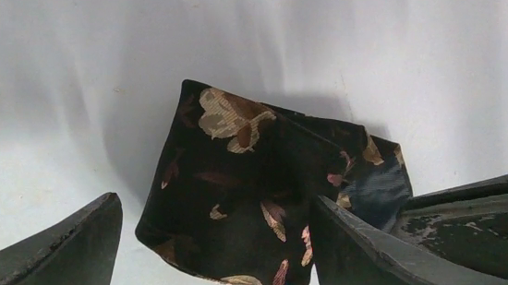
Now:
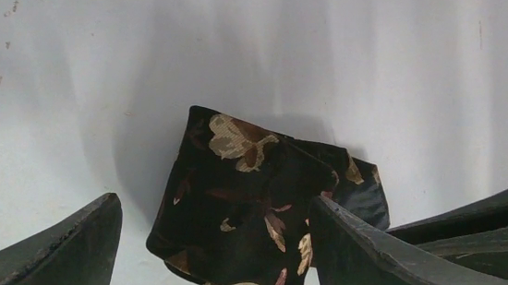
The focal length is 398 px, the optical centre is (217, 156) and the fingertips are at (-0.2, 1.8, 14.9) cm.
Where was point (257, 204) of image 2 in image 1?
[251, 189]
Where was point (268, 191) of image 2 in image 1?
[264, 174]
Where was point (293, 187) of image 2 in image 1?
[293, 170]
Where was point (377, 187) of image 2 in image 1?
[399, 168]
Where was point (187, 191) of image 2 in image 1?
[176, 174]
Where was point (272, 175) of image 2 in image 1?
[269, 157]
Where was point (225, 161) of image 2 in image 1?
[216, 141]
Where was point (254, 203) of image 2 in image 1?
[248, 188]
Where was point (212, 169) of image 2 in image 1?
[202, 149]
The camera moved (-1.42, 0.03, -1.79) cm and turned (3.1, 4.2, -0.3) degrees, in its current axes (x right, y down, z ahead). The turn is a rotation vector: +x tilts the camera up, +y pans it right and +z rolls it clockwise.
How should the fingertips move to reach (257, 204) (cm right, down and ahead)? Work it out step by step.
Same point in image 1: (251, 189)
Lens distortion: small
Without the rotation = (251, 189) rotated by (-3.1, -4.2, 0.3) degrees = (222, 211)
Shift in x = 222 − 257 = -35 px
Pixels from centre = 222 − 217 = 5 px
Depth = (focal length × move right − pixels from centre × move ahead) / shift = (398 × (-1.42) − 5 × (-1.79)) / (-35) = (-565.16 − (-8.95)) / (-35) = -556.21 / (-35) = 15.9 cm
Right of the camera = (x − centre x) × depth / focal length = (257 − 217) × 15.9 / 398 = 1.6 cm
Down from the camera = (y − centre y) × depth / focal length = (204 − 156) × 15.9 / 398 = 1.9 cm
From the fingertips = (right, down, depth) − fingertips = (1.6, 1.9, 15.9) − (-0.2, 1.8, 14.9) = (1.8, 0.1, 1.0) cm
Would closing now pinch that exact spot? yes
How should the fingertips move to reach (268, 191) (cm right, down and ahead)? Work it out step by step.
Same point in image 1: (264, 174)
Lens distortion: small
Without the rotation = (264, 174) rotated by (-3.1, -4.2, 0.3) degrees = (235, 196)
Shift in x = 235 − 268 = -33 px
Pixels from centre = 235 − 217 = 18 px
Depth = (focal length × move right − pixels from centre × move ahead) / shift = (398 × (-1.42) − 18 × (-1.79)) / (-33) = (-565.16 − (-32.22)) / (-33) = -532.94 / (-33) = 16.1 cm
Right of the camera = (x − centre x) × depth / focal length = (268 − 217) × 16.1 / 398 = 2.1 cm
Down from the camera = (y − centre y) × depth / focal length = (191 − 156) × 16.1 / 398 = 1.4 cm
From the fingertips = (right, down, depth) − fingertips = (2.1, 1.4, 16.1) − (-0.2, 1.8, 14.9) = (2.3, -0.4, 1.2) cm
Would closing now pinch that exact spot? maybe
